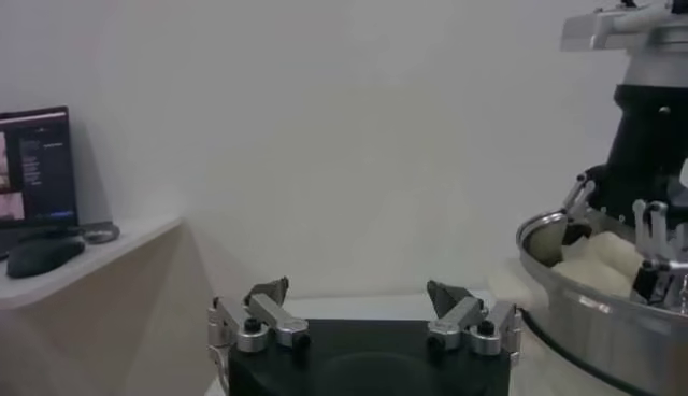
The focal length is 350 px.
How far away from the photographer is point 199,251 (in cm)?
78.4

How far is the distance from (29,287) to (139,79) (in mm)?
440

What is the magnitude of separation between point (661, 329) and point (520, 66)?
1.697 ft

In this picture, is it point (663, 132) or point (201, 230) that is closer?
point (663, 132)

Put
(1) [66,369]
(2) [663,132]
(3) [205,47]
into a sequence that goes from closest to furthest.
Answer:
1. (2) [663,132]
2. (3) [205,47]
3. (1) [66,369]

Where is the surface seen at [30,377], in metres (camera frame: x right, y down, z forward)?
(-0.828, 0.465, 0.923)

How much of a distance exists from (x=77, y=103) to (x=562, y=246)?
929 mm

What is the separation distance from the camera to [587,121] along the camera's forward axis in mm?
621

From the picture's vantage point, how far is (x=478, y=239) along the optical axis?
70.0 centimetres

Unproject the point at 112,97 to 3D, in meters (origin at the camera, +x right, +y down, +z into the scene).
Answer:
(-0.488, -0.213, 0.732)

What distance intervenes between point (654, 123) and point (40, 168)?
100.5cm

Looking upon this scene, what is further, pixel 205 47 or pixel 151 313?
pixel 151 313

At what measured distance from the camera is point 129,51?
705mm

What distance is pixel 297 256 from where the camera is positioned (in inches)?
29.76

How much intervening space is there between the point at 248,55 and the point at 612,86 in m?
0.654

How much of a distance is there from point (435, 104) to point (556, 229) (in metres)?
0.325

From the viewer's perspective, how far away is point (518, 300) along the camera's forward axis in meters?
0.319

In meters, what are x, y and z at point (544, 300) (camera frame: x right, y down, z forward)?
(0.175, 0.089, 0.309)

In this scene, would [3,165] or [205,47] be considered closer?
[205,47]

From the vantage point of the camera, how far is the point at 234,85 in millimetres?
695

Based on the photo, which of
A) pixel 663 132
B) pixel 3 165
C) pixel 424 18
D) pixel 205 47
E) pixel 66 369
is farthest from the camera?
pixel 66 369

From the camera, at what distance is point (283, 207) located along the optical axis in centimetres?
73.7

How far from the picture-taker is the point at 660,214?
0.262m
